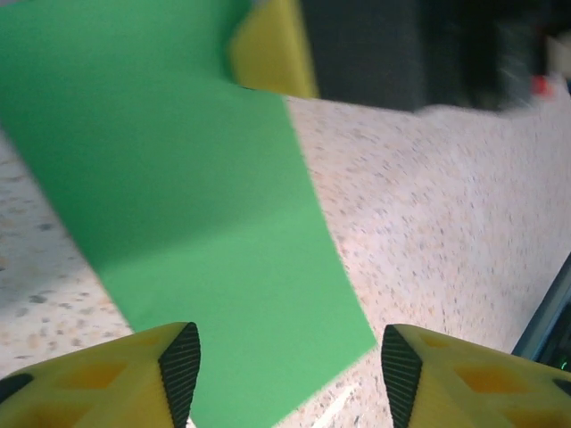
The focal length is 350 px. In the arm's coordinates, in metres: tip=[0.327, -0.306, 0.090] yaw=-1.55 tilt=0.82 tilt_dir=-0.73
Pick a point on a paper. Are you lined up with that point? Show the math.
Paper: at (195, 204)
Spot straight below the gripper: (190, 301)
Gap right in the image ≈ 0.002 m
Gap up in the image ≈ 0.044 m
Image right, in the arm's axes = (cos(yaw), sin(yaw)) = (cos(-1.55), sin(-1.55)) = (0.021, -1.000)
Image up, in the arm's axes = (-sin(yaw), cos(yaw)) = (1.000, 0.021)
Move = gap right * image right + gap up * image up = 0.002 * (0.021, -1.000) + 0.044 * (1.000, 0.021) = (0.044, -0.001) m
New position = tip + move = (0.327, -0.306) + (0.044, -0.001) = (0.371, -0.307) m
Length of the move = sqrt(0.044^2 + (-0.001)^2) = 0.044 m
Lined up (within 0.02 m)? 0.044 >= 0.02, so no
